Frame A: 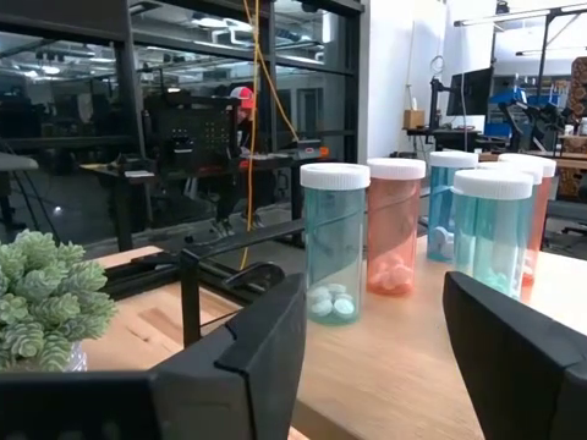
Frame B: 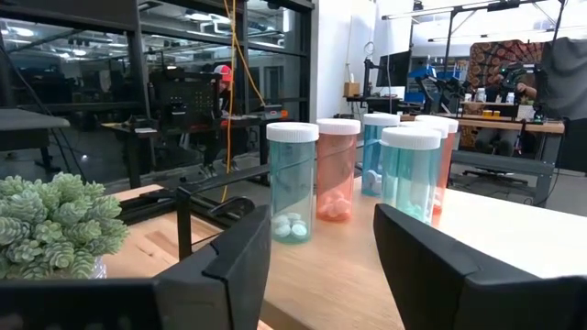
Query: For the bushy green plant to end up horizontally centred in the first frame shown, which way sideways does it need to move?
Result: Right.
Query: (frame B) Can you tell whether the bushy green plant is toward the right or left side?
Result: Left.
